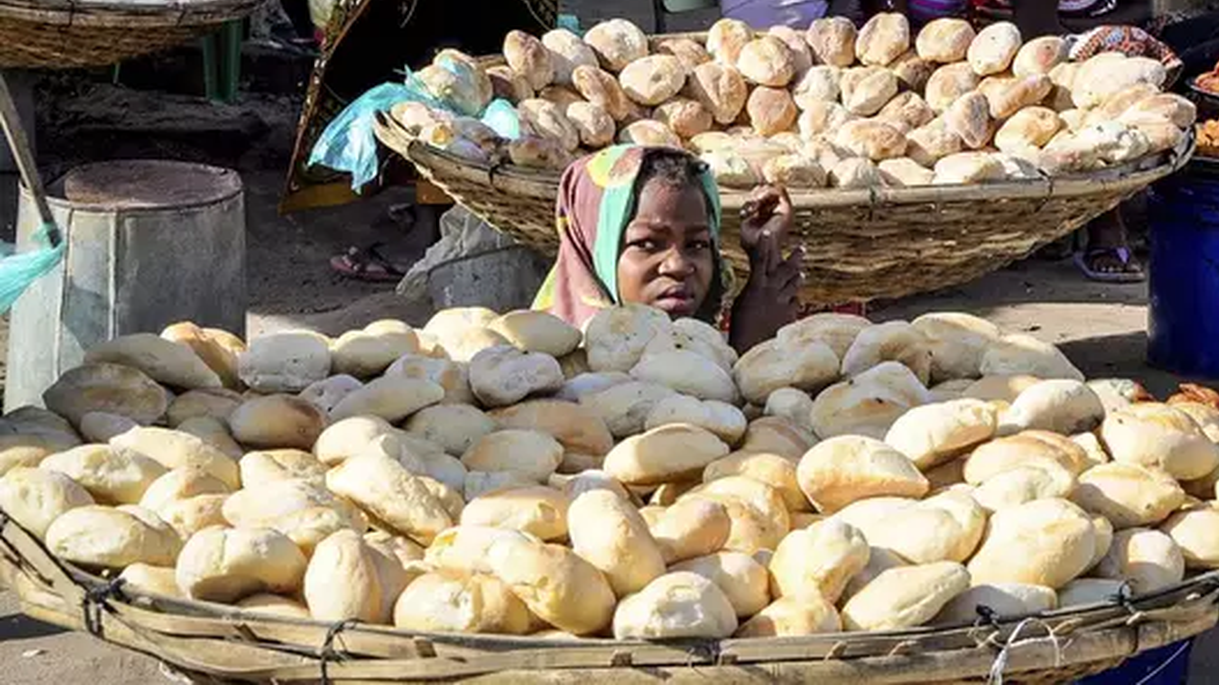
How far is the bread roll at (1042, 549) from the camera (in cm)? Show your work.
Edges: (970, 559), (1098, 558)
Physical size ≈ 12.4 cm
Size in pixels = √((1098 − 970)² + (559 − 558)²) = 128 px
Focal length ≈ 2030 px
Distance from the camera = focal length × physical size ÷ size in pixels = 2030 × 12.4 ÷ 128 = 196.7 cm
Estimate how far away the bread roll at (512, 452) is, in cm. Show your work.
Edges: (467, 447), (561, 463)
Physical size ≈ 10.3 cm
Size in pixels = √((561 − 467)² + (463 − 447)²) = 95 px
Distance from the camera = focal length × physical size ÷ size in pixels = 2030 × 10.3 ÷ 95 = 220.1 cm
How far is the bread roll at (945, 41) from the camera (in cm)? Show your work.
Edges: (915, 38), (974, 38)
Physical size ≈ 14.2 cm
Size in pixels = 974 − 915 = 59 px
Distance from the camera = focal length × physical size ÷ size in pixels = 2030 × 14.2 ÷ 59 = 488.6 cm
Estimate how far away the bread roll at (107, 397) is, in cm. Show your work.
Edges: (42, 395), (171, 395)
Physical size ≈ 14.6 cm
Size in pixels = 171 − 42 = 129 px
Distance from the camera = focal length × physical size ÷ size in pixels = 2030 × 14.6 ÷ 129 = 229.8 cm
